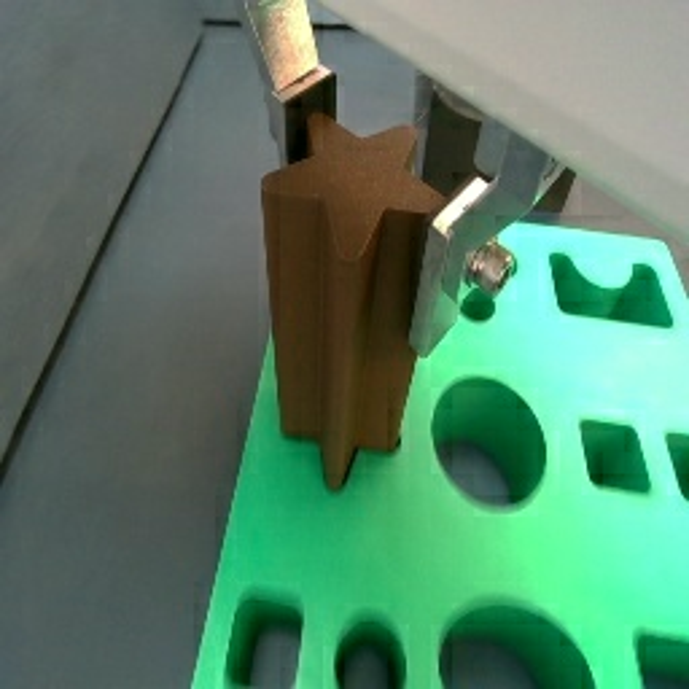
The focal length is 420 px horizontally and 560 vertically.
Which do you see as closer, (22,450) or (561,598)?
(561,598)

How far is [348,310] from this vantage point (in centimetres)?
13.0

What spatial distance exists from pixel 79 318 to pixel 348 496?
8.95 inches

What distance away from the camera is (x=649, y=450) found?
0.192m

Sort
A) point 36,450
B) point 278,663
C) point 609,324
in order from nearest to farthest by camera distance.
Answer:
point 278,663, point 609,324, point 36,450

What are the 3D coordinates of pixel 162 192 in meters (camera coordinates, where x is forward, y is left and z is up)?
(0.360, 0.149, 0.100)

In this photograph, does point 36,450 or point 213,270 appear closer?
point 36,450

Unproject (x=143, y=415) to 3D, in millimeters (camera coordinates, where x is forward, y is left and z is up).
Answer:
(258, 118, -31)

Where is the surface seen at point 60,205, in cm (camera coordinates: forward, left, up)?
(30.8, 20.4, 7.9)

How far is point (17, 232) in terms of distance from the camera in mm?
279

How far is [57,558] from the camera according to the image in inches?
8.57

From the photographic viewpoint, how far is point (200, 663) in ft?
0.499

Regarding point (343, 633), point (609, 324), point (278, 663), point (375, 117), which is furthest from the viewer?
point (375, 117)

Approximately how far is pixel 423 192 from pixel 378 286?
27 millimetres

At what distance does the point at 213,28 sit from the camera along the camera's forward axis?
0.509 m

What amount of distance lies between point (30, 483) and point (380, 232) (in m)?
0.232

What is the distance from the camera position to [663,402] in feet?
0.670

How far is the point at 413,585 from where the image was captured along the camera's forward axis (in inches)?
6.51

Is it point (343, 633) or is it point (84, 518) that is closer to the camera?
point (343, 633)

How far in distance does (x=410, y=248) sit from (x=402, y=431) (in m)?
0.084

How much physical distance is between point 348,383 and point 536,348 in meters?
0.123

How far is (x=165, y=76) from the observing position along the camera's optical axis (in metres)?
0.429
